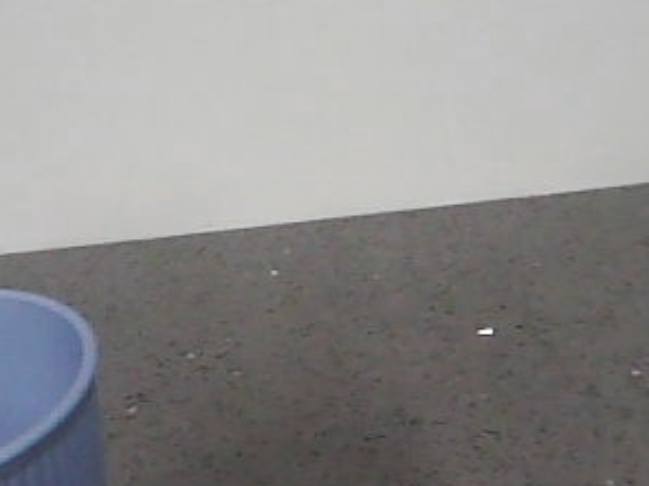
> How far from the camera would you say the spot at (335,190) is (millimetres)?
approx. 542 millimetres
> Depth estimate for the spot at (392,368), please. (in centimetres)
approx. 42.1 centimetres
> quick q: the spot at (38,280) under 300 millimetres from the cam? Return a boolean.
false
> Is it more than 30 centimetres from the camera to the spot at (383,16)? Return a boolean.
true
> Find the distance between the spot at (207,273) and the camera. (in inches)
approx. 19.6 inches
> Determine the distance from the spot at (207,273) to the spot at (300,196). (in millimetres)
approx. 71 millimetres
